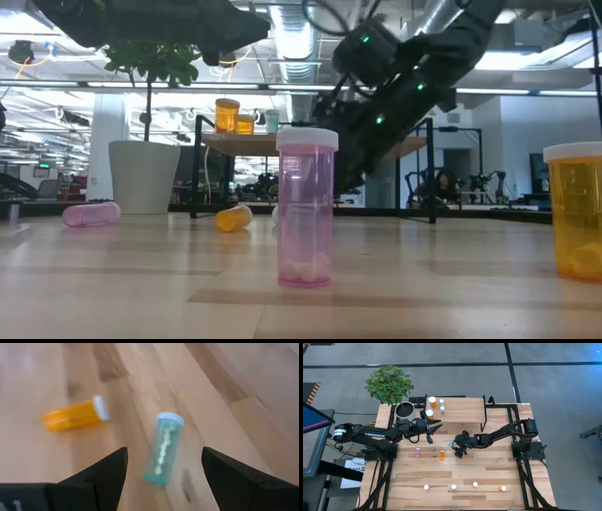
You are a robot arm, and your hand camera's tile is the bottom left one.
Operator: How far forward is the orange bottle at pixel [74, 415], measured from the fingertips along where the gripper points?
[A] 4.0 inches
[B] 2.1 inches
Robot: B
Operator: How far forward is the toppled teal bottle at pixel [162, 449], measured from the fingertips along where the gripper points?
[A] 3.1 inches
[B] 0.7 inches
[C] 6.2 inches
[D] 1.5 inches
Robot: D
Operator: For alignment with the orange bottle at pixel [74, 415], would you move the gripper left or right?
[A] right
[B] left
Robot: B
